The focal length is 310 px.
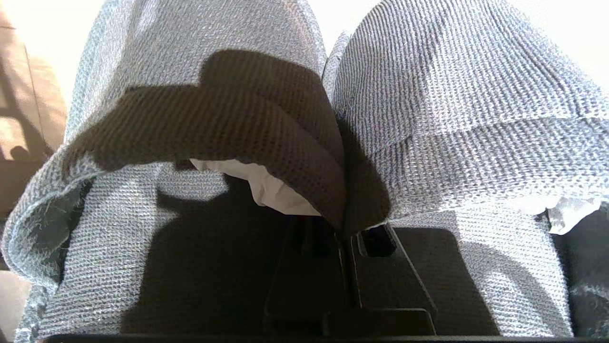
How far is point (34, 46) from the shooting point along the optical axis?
41.5 centimetres

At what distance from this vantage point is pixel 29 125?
455 millimetres

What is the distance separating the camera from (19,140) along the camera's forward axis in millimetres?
463
